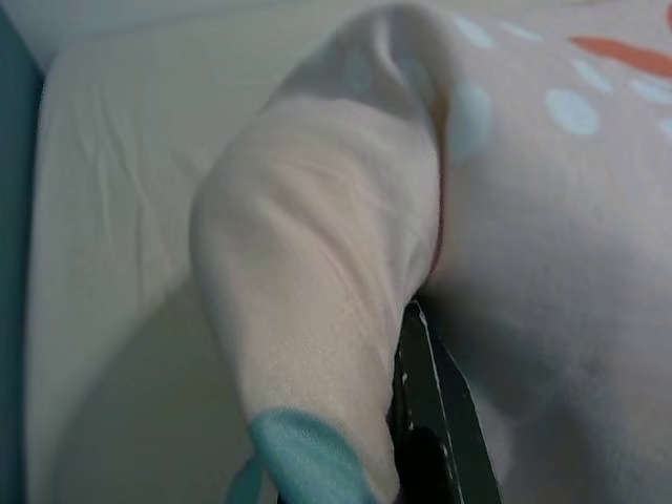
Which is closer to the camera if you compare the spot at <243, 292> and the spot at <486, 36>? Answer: The spot at <243, 292>
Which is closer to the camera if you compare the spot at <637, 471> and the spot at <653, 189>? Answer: The spot at <637, 471>
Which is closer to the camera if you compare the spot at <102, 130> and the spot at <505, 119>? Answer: The spot at <505, 119>
